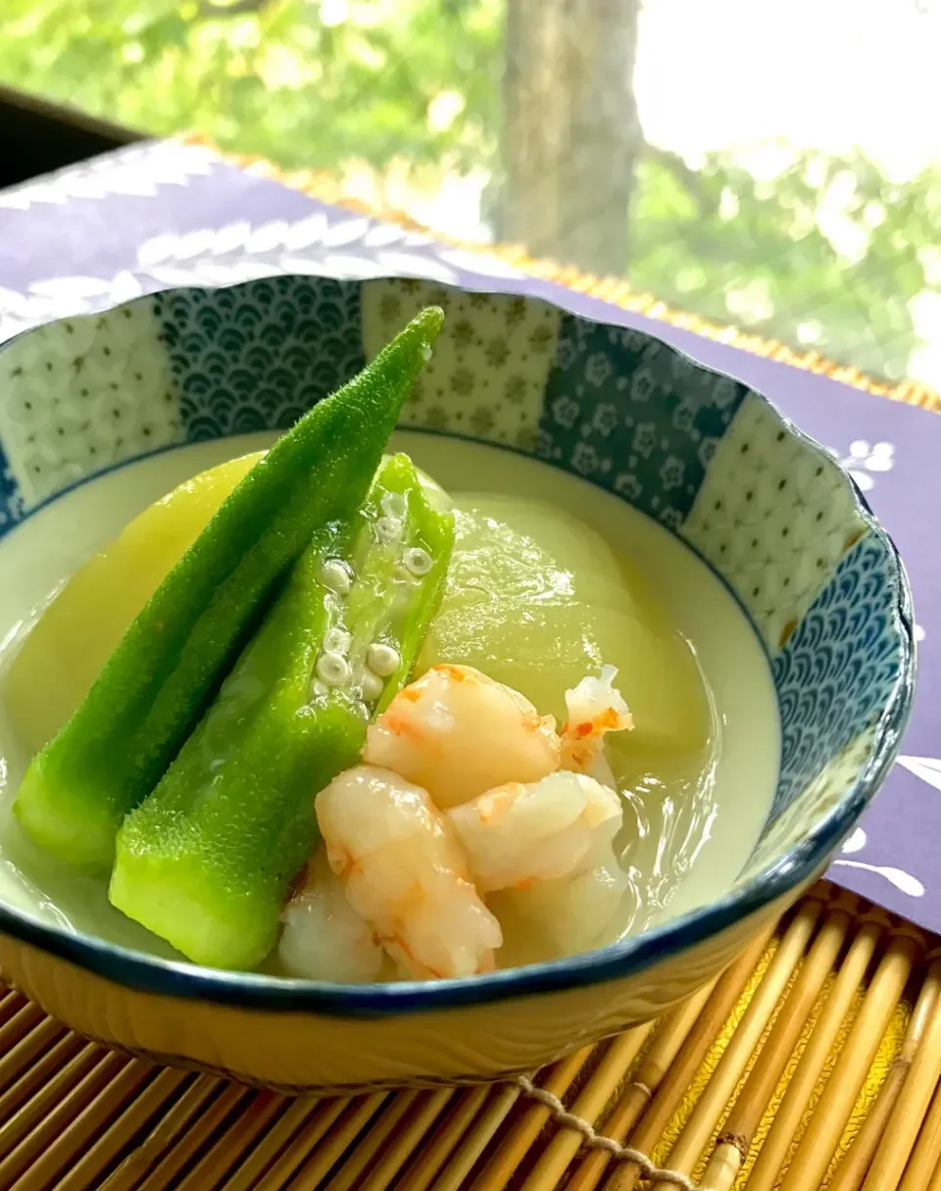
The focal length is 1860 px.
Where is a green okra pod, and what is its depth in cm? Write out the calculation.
Pixel: (211, 613)
Edge pixels: (39, 841), (435, 308)
Span in the image = sqrt((435 - 39)^2 + (841 - 308)^2) = 664 px
Actual span ≈ 8.2 cm
Distance = focal length * actual span / span in the image = 1860 * 8.2 / 664 = 23.0 cm
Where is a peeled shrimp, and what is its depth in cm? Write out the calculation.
Pixel: (406, 874)
Edge pixels: (339, 774), (470, 974)
Span in the image = sqrt((470 - 339)^2 + (974 - 774)^2) = 239 px
Actual span ≈ 2.6 cm
Distance = focal length * actual span / span in the image = 1860 * 2.6 / 239 = 20.2 cm
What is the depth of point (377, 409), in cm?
24.4
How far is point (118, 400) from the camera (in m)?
0.27
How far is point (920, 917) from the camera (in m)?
0.23
